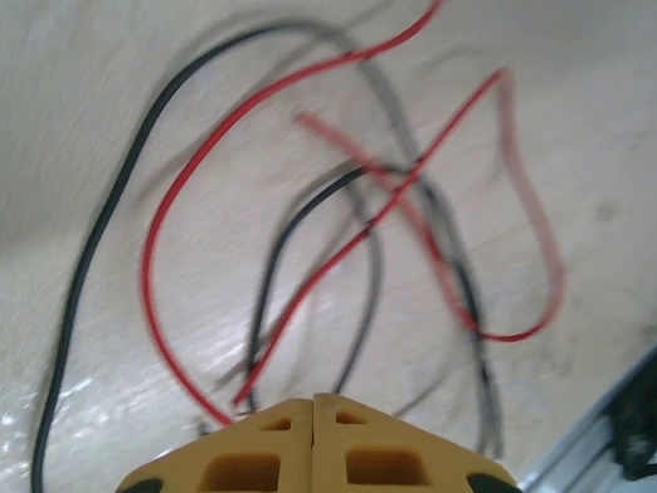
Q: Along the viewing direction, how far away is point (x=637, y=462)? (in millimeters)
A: 366 mm
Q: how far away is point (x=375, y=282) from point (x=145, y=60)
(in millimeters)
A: 124 mm
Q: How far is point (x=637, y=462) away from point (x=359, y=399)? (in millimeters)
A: 274 mm
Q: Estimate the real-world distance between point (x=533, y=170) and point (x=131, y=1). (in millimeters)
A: 212 mm
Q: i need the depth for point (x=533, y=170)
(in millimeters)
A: 266 mm
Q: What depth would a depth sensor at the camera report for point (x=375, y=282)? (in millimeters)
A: 213 mm
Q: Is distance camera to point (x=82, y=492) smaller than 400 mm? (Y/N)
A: Y
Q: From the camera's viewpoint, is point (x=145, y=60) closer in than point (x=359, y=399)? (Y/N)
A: Y
